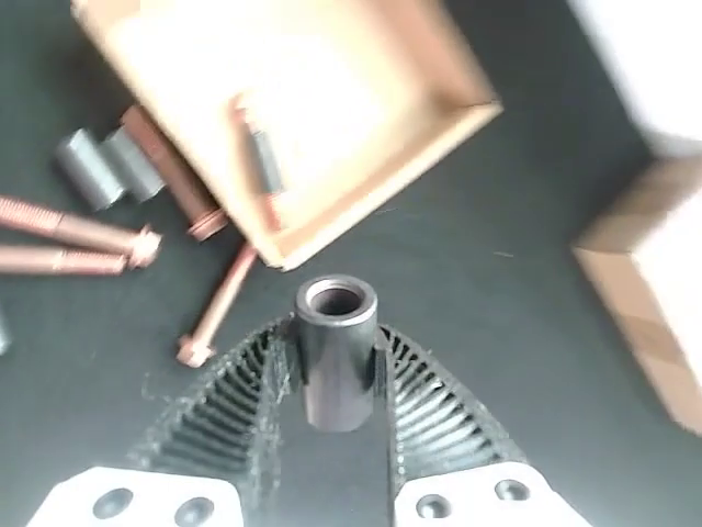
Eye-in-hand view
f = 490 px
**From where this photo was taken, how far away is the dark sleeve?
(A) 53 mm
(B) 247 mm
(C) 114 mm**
(C)

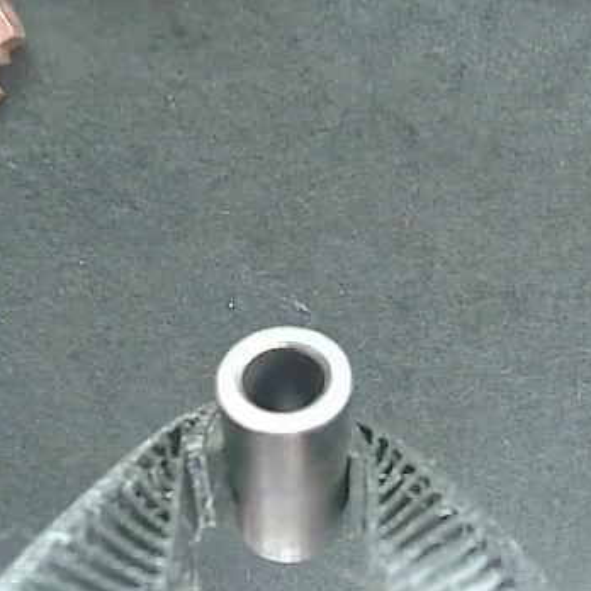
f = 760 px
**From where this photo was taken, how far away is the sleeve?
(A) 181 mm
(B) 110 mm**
(B)

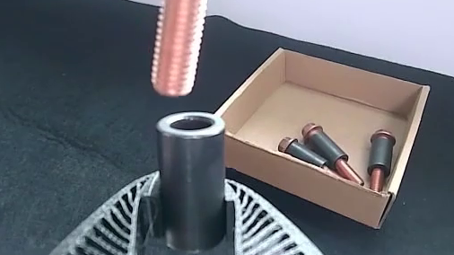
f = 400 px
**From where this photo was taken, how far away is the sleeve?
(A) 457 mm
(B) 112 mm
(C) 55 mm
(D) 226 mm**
(B)

